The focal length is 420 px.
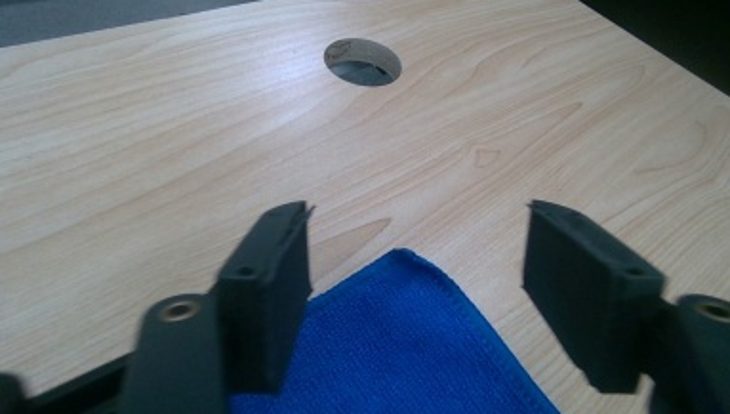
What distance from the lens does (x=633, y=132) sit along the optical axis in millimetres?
267

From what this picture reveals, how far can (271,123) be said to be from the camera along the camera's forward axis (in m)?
0.216

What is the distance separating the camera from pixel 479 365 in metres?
0.146

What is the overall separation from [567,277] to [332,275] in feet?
0.338

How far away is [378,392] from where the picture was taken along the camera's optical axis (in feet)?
0.463

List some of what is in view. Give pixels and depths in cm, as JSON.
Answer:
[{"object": "cloth", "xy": [399, 351], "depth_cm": 14.7}]

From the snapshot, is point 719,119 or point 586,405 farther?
point 719,119

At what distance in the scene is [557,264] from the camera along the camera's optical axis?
88mm

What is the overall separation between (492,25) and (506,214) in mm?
187

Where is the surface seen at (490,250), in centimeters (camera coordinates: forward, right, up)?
(19.1, 5.8, -2.0)

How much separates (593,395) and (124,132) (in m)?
0.232

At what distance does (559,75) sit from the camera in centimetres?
29.3

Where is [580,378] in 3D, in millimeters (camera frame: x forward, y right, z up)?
(161, 85, -68)

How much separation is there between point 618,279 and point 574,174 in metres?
0.183

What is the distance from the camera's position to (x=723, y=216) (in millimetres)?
233

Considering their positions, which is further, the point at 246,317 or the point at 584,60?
the point at 584,60

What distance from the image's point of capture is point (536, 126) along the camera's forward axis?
0.253m

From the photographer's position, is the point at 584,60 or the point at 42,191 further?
the point at 584,60
